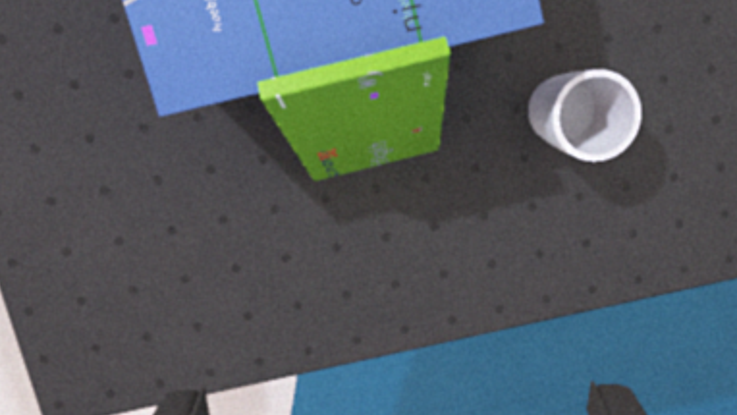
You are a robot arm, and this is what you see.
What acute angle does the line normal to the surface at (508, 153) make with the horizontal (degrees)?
90
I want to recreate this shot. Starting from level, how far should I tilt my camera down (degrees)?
78
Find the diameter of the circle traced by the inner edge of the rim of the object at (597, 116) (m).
0.032
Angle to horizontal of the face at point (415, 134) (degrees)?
66
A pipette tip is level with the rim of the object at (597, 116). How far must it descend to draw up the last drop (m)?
0.040
